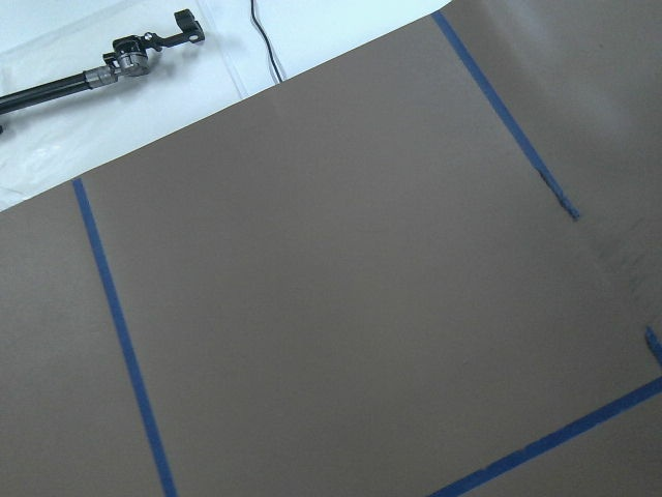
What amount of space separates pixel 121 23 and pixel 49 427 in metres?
0.520

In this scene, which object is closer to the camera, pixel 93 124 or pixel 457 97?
pixel 457 97

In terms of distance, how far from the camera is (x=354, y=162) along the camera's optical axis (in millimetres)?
461

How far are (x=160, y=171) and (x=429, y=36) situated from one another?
30.4cm

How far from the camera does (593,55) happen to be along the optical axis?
0.469m

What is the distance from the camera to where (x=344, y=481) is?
0.384 metres

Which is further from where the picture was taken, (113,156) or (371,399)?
(113,156)

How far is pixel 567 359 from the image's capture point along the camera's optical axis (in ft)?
1.296

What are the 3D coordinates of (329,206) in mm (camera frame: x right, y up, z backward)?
(-2, 42, -450)

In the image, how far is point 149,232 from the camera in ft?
1.503

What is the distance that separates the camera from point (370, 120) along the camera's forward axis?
1.546 feet

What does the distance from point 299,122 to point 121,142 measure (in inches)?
10.22

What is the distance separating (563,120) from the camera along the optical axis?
45.3 centimetres

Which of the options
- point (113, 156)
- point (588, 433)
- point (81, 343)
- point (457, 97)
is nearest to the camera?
point (588, 433)

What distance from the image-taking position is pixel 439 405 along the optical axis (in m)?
0.394

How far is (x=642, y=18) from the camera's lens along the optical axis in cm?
47.6

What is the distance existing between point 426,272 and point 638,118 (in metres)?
0.249

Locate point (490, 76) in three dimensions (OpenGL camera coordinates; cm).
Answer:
(15.6, 17.2, -47.3)

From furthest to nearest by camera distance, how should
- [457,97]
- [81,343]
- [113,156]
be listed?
[113,156]
[457,97]
[81,343]

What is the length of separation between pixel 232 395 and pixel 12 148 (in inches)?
17.92

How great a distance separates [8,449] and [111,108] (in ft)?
1.338

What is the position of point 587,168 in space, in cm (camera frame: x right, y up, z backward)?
(23.3, 7.6, -43.9)

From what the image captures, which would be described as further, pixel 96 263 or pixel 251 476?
pixel 96 263
